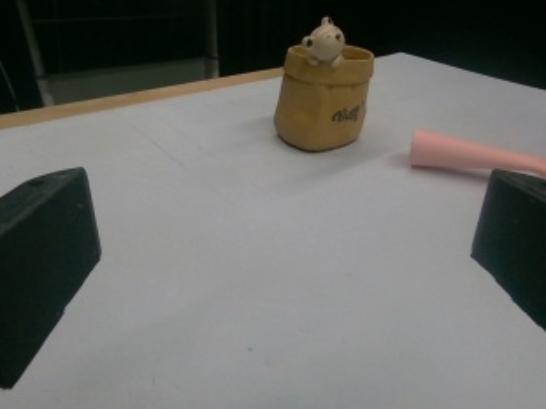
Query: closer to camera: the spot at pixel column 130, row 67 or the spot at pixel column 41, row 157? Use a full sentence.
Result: Weighing the spot at pixel column 130, row 67 against the spot at pixel column 41, row 157 for camera distance, the nearer is the spot at pixel column 41, row 157.
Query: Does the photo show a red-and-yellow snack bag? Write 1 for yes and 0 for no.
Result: 0
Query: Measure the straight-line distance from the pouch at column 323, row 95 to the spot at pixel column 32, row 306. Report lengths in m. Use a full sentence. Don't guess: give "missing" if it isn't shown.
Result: A straight line from the pouch at column 323, row 95 to the spot at pixel column 32, row 306 would be 0.278 m long.
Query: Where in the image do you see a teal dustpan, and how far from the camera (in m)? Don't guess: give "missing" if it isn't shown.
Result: missing
